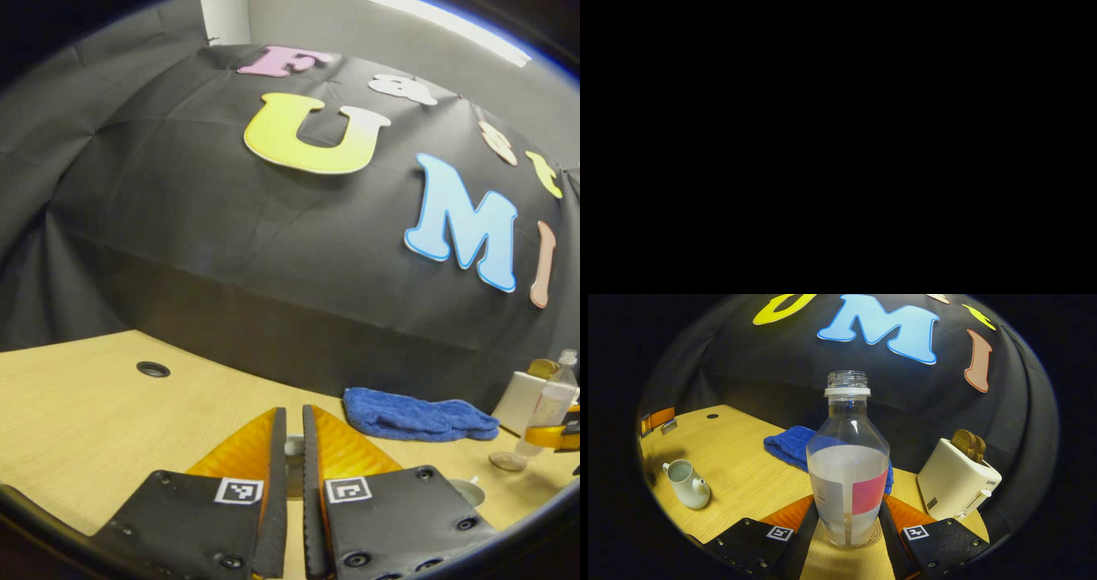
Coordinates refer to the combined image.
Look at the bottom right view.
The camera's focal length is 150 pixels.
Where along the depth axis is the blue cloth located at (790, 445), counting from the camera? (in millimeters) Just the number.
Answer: 324
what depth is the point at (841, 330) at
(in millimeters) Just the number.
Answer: 297
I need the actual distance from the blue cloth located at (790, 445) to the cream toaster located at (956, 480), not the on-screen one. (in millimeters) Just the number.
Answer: 376
